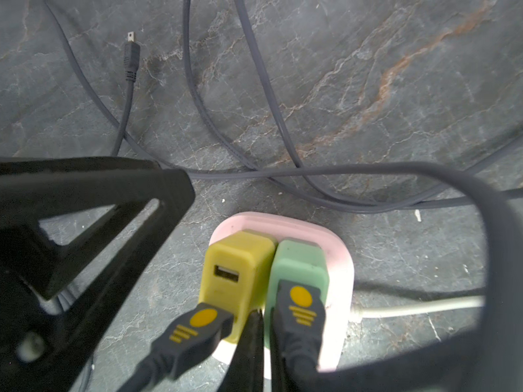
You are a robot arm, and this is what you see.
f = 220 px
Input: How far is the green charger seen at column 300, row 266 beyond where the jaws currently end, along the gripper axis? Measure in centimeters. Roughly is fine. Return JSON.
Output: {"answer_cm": 1}
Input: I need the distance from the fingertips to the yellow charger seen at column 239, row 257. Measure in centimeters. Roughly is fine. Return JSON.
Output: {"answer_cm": 3}
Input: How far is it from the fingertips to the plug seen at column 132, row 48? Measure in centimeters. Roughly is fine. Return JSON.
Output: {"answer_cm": 21}
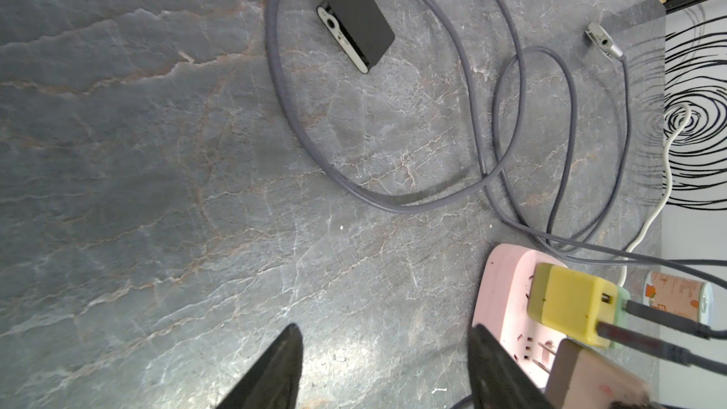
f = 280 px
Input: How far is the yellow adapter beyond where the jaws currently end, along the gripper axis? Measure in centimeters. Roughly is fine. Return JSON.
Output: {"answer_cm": 7}
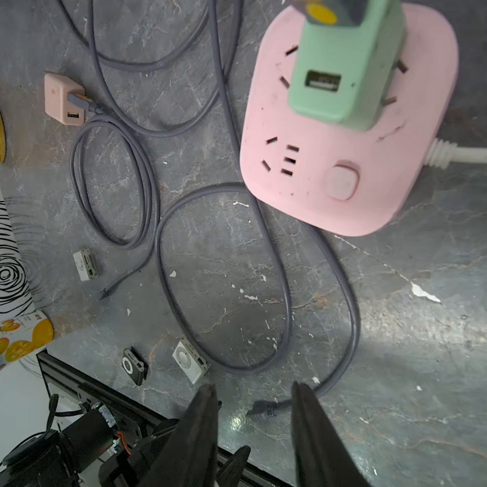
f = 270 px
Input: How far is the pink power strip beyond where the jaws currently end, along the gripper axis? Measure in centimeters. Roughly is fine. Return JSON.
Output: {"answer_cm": 7}
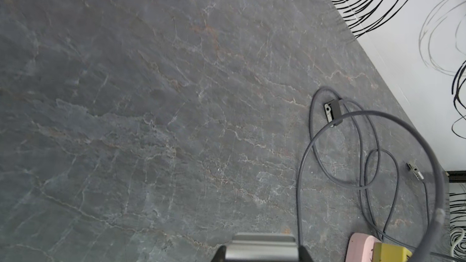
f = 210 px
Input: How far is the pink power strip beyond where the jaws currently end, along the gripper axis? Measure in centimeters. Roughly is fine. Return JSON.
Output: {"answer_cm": 14}
